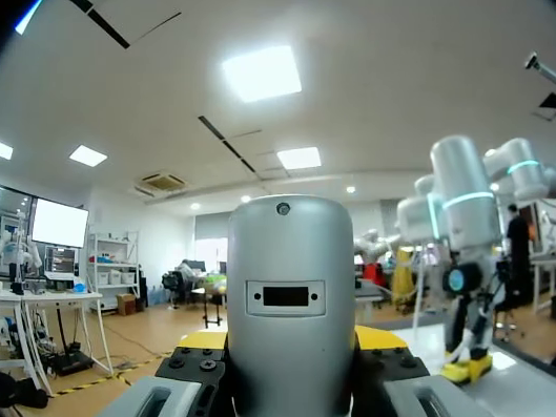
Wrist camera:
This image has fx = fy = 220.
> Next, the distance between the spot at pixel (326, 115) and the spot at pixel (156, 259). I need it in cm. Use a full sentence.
In the real scene, the spot at pixel (326, 115) and the spot at pixel (156, 259) are separated by 478.9 cm, point to point.
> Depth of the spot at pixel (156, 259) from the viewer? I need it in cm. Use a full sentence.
The camera sees the spot at pixel (156, 259) at a depth of 472.7 cm.
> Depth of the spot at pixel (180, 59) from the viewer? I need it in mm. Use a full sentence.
Looking through the camera, the spot at pixel (180, 59) is about 1483 mm away.
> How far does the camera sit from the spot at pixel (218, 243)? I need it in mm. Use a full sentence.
From the lens, the spot at pixel (218, 243) is about 5611 mm away.
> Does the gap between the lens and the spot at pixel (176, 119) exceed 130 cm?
yes
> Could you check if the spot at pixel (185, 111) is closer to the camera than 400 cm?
yes
